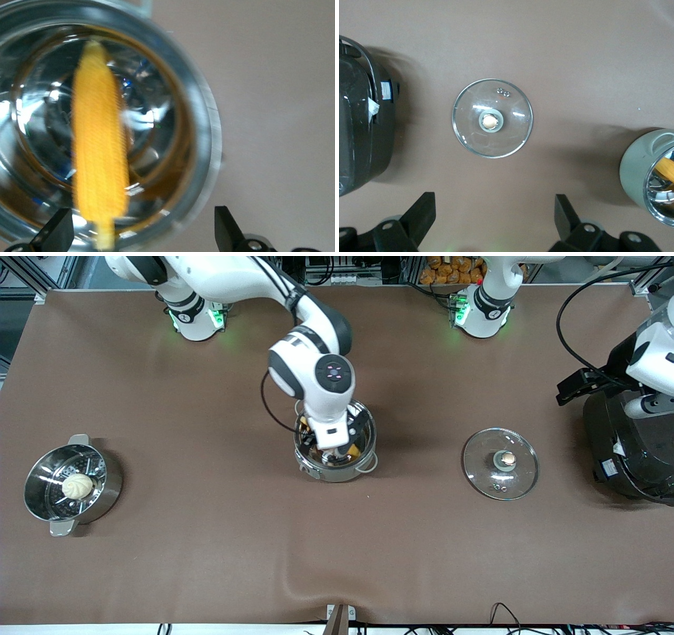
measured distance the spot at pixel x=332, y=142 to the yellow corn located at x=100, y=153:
34 cm
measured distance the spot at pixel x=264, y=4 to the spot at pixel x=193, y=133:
21 cm
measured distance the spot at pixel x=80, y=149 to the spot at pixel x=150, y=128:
13 cm
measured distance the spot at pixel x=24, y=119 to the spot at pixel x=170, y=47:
20 cm
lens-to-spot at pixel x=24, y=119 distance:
29 cm
